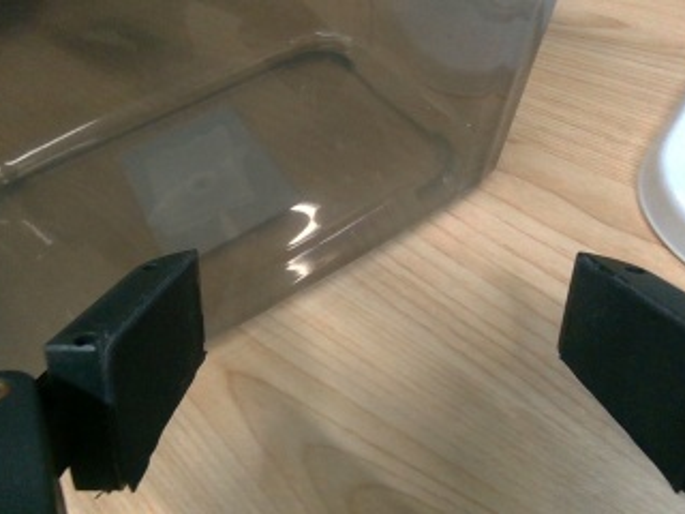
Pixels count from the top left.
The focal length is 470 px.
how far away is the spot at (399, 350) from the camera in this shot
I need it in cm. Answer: The spot at (399, 350) sits 13.1 cm from the camera.
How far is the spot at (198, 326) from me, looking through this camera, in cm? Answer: The spot at (198, 326) is at a depth of 8.6 cm.
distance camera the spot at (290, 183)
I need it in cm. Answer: Measured from the camera, the spot at (290, 183) is 17.3 cm away.
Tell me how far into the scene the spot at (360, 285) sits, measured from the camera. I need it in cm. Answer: The depth of the spot at (360, 285) is 14.5 cm.
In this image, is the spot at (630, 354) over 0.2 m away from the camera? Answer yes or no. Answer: No.
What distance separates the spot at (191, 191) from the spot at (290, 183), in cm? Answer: Taking depth into account, the spot at (191, 191) and the spot at (290, 183) are 3.8 cm apart.
